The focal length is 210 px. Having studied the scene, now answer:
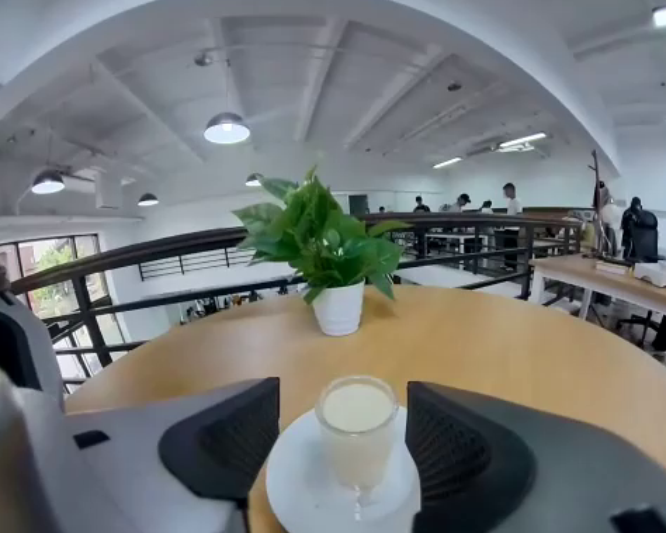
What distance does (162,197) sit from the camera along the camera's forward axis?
15.175 feet

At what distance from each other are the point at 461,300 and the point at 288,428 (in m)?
0.478

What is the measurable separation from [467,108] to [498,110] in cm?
69.0

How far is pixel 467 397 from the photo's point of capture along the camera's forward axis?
0.059m

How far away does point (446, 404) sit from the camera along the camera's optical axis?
0.190 feet

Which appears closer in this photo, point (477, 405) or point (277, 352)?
point (477, 405)

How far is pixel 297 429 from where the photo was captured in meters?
0.175

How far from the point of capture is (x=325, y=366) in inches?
11.40

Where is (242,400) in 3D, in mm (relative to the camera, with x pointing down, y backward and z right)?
(46, -63, -32)

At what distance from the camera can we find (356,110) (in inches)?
150.74

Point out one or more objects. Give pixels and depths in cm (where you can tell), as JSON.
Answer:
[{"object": "cup", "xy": [358, 428], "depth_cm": 9.6}, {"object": "dish", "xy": [335, 515]}]

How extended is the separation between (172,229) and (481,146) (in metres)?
8.211

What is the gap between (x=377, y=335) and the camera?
36.2 centimetres

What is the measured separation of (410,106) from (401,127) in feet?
2.961

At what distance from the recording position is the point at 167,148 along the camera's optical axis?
12.568ft

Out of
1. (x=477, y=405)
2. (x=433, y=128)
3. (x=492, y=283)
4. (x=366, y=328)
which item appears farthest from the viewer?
(x=433, y=128)

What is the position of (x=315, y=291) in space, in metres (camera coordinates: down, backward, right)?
(0.038, -0.320, -0.027)

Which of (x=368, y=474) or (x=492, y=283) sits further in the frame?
(x=492, y=283)
